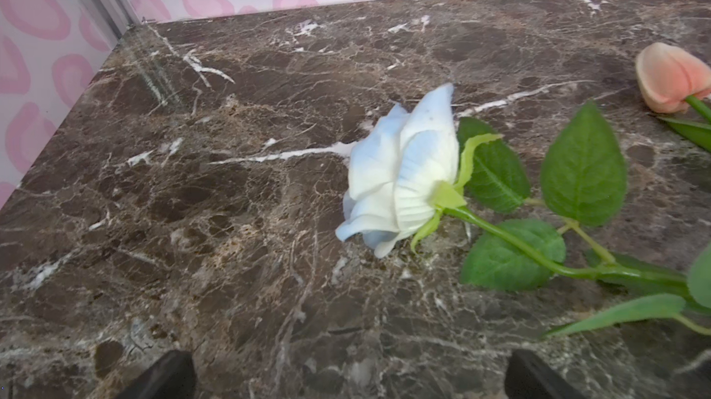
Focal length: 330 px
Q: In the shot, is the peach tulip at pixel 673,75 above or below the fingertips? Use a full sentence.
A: In the shot, the peach tulip at pixel 673,75 is above the fingertips.
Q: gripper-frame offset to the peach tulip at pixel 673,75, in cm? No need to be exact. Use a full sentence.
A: Using the gripper's own axes, the move from the fingertips to the peach tulip at pixel 673,75 is 20 cm right, 5 cm up and 15 cm forward.
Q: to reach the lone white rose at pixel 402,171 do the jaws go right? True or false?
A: true
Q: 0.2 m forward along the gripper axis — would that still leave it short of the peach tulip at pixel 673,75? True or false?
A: false
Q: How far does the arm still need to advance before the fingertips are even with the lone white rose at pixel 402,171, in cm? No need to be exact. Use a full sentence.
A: Measured along the approach axis, the fingertips are short of the lone white rose at pixel 402,171 by 8 cm.
